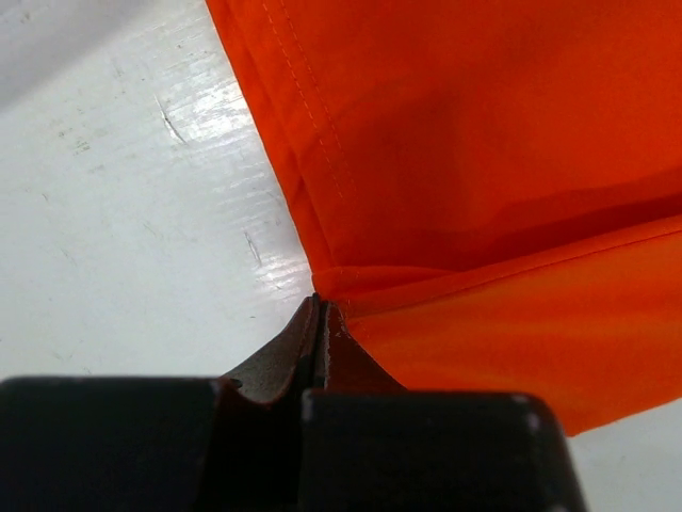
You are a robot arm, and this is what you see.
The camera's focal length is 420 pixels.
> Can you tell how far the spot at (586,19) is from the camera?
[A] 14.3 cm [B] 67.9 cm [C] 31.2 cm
[A]
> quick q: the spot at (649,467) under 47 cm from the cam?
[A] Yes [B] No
[A]
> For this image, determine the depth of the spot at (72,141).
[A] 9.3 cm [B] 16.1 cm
[B]
